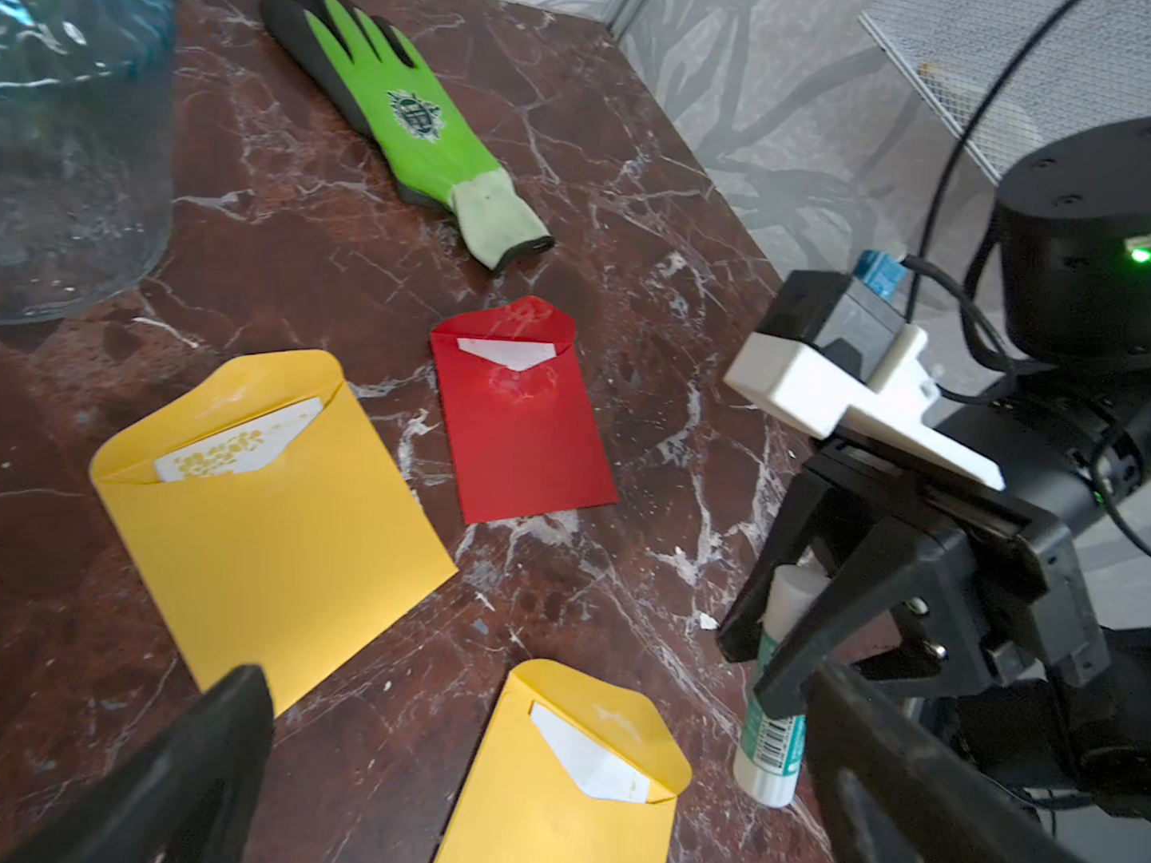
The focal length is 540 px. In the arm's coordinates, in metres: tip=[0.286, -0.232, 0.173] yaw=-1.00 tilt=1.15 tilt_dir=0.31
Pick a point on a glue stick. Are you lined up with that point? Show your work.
Glue stick: at (773, 738)
Spot straight below the gripper: (326, 745)
Gap right in the picture ≈ 0.146 m
Gap up in the picture ≈ 0.002 m
Picture right, in the arm's axes = (cos(yaw), sin(yaw)) = (cos(-1.00), sin(-1.00)) = (0.540, -0.841)
Picture up, in the arm's axes = (-sin(yaw), cos(yaw)) = (0.841, 0.540)
Move = gap right × picture right + gap up × picture up = 0.146 × (0.540, -0.841) + 0.002 × (0.841, 0.540) = (0.081, -0.122) m
Target = tip + move = (0.286, -0.232) + (0.081, -0.122) = (0.367, -0.354) m
Length of the move = √(0.081² + (-0.122)²) = 0.146 m
Lined up (within 0.02 m)? 0.146 ≥ 0.02, so no
